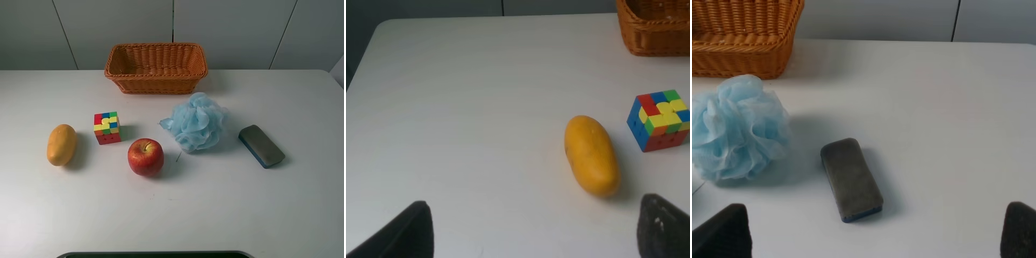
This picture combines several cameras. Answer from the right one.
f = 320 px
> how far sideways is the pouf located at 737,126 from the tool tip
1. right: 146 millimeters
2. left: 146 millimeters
2
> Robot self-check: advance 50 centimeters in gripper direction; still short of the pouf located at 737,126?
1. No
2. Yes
1
